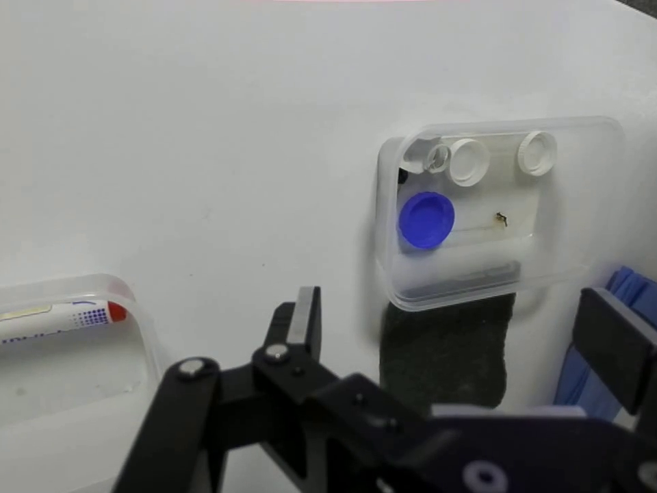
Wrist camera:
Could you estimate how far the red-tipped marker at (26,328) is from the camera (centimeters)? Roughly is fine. I'd estimate 27 cm.
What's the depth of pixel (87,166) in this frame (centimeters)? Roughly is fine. Approximately 26 cm.
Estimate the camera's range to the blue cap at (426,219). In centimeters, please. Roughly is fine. 34 cm or so.
